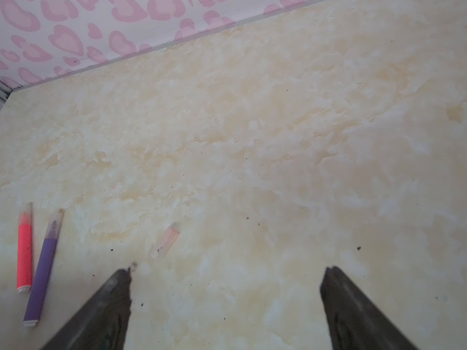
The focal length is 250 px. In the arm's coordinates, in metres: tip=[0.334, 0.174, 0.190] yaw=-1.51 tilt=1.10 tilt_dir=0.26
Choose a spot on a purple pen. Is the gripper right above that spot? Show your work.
Purple pen: at (32, 315)
Going straight down, the gripper lands at: (291, 304)
Offset right in the image ~ -0.313 m
Offset up in the image ~ -0.005 m
Image right, in the arm's axes = (cos(yaw), sin(yaw)) = (cos(-1.51), sin(-1.51)) = (0.061, -0.998)
Image up, in the arm's axes = (-sin(yaw), cos(yaw)) = (0.998, 0.061)
Move = offset right * image right + offset up * image up = -0.313 * (0.061, -0.998) + (-0.005) * (0.998, 0.061) = (-0.024, 0.312) m
Goal = tip + move = (0.334, 0.174) + (-0.024, 0.312) = (0.310, 0.486) m
Length of the move = sqrt((-0.024)**2 + 0.312**2) = 0.313 m
Lined up (within 0.02 m)? 0.313 >= 0.02, so no
